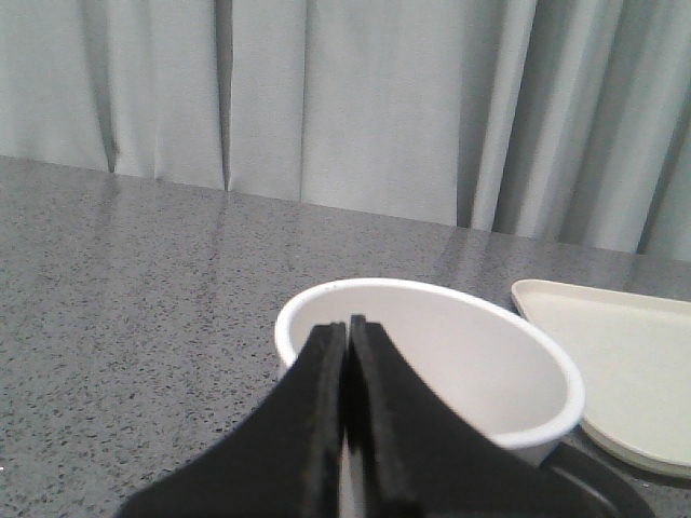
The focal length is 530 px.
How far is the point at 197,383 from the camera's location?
0.903ft

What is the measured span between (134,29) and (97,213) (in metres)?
0.23

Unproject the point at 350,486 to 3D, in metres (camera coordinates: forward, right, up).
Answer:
(0.097, 0.001, -0.046)

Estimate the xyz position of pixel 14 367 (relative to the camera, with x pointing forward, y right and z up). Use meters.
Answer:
(0.267, -0.166, -0.066)

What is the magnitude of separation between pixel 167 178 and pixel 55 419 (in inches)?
17.34

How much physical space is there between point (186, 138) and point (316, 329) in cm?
55.3

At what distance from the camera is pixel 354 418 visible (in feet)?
0.32

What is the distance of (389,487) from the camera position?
0.200 feet

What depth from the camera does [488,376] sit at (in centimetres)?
19.7

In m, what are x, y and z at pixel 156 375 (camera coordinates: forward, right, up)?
(0.277, -0.099, -0.073)

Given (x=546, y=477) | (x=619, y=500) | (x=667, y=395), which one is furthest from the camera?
(x=667, y=395)

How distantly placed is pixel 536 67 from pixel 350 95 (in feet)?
0.70

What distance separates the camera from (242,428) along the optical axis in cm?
7.3

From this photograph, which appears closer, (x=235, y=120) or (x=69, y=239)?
(x=69, y=239)

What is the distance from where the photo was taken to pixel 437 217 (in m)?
0.64

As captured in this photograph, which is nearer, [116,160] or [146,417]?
[146,417]

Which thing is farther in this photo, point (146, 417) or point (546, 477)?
point (146, 417)

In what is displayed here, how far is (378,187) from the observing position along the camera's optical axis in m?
0.63

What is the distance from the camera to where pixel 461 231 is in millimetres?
612

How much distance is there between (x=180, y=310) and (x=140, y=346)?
48 millimetres

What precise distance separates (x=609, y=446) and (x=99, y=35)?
626 mm

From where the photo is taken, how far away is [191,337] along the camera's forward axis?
0.32m

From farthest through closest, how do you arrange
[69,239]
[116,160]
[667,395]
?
1. [116,160]
2. [69,239]
3. [667,395]
